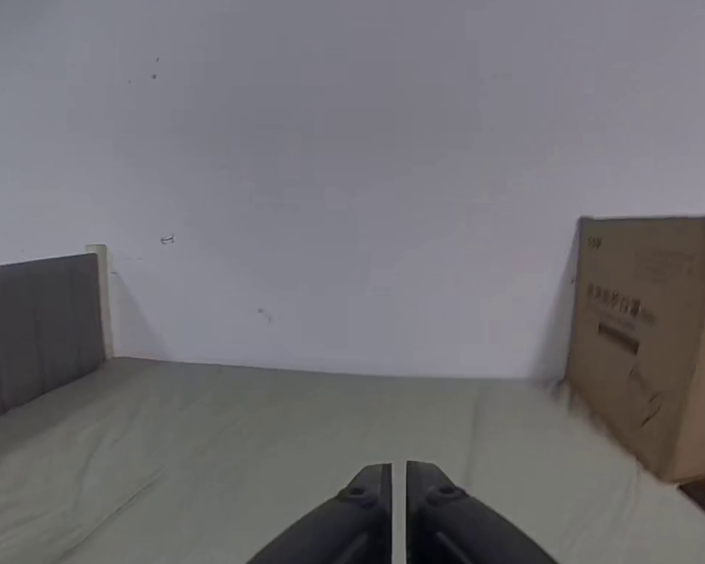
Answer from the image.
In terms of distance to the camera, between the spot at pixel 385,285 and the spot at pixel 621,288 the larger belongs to the spot at pixel 385,285.
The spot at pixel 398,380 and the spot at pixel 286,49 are 103 centimetres apart.
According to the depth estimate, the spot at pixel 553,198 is 109 centimetres from the camera.
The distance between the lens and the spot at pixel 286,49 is 112 centimetres.
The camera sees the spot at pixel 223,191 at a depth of 120 centimetres.
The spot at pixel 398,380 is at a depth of 115 centimetres.
